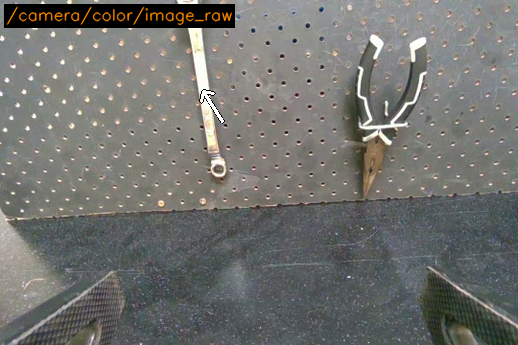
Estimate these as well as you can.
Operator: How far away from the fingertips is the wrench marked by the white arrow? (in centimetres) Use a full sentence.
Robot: Measured from the fingertips, the wrench marked by the white arrow is 25.8 cm away.
